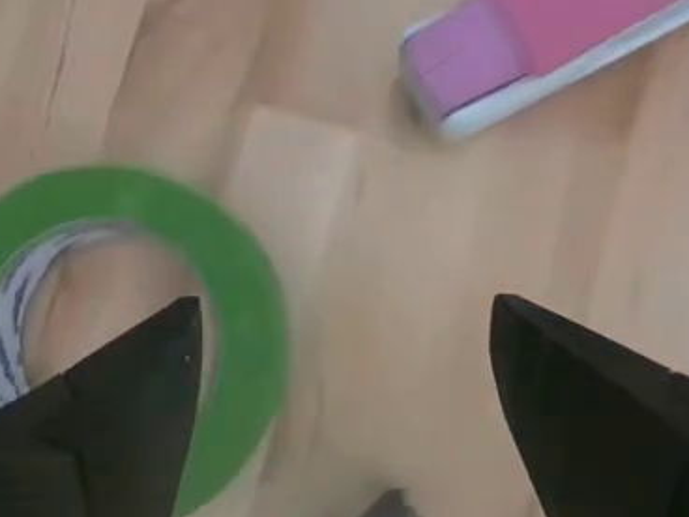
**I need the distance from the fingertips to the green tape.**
Approximately 125 millimetres

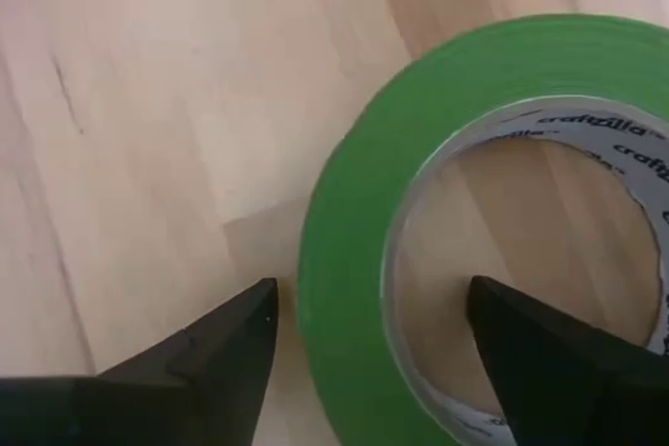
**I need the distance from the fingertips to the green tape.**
Approximately 79 millimetres

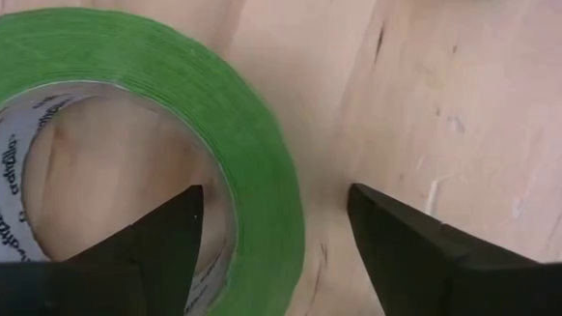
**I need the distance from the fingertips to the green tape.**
Approximately 84 millimetres

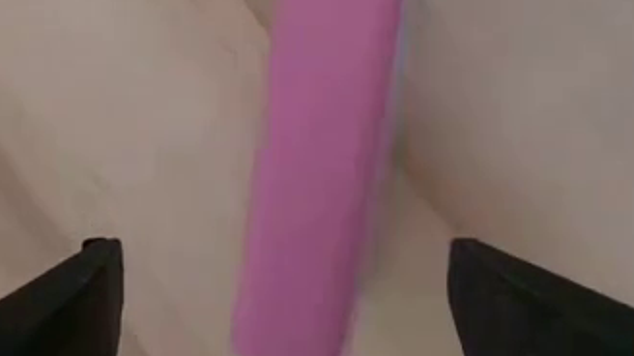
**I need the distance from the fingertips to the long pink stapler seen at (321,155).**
Approximately 46 millimetres

